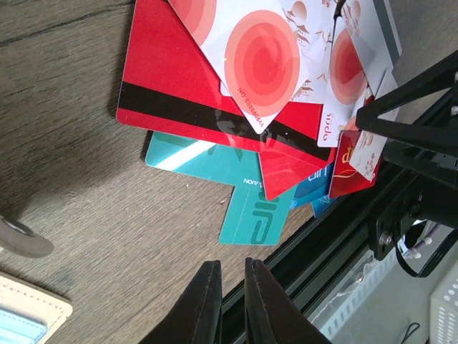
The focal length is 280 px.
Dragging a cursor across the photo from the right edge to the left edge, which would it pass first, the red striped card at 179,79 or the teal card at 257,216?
the teal card

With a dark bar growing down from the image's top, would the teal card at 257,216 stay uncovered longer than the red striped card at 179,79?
yes

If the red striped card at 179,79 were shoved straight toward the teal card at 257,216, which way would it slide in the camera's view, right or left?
right

